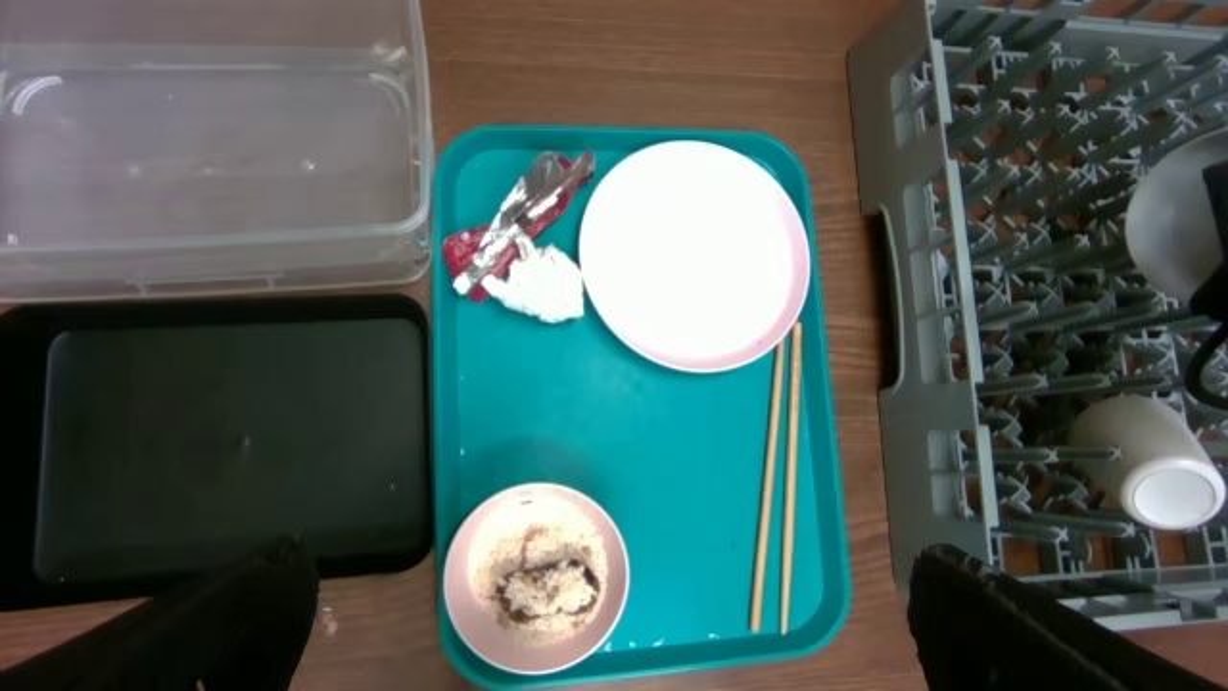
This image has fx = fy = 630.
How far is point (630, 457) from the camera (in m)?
0.474
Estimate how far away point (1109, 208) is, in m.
0.548
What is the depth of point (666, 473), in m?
0.476
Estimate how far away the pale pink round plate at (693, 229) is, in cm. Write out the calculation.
Actual span ≈ 18.3 cm
Opposite edges: (695, 142), (695, 371)
Apparent span = 371 - 142 = 229 px
Distance = focal length · actual span / apparent span = 630 · 18.3 / 229 = 50.3 cm
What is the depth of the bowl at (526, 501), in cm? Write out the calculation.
Actual span ≈ 12.1 cm
Opposite edges: (444, 579), (628, 579)
Apparent span = 628 - 444 = 184 px
Distance = focal length · actual span / apparent span = 630 · 12.1 / 184 = 41.4 cm
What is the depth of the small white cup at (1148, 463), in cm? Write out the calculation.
Actual span ≈ 7.0 cm
Opposite edges: (1107, 492), (1191, 434)
Apparent span = √((1191 - 1107)² + (492 - 434)²) = 102 px
Distance = focal length · actual span / apparent span = 630 · 7.0 / 102 = 43.2 cm
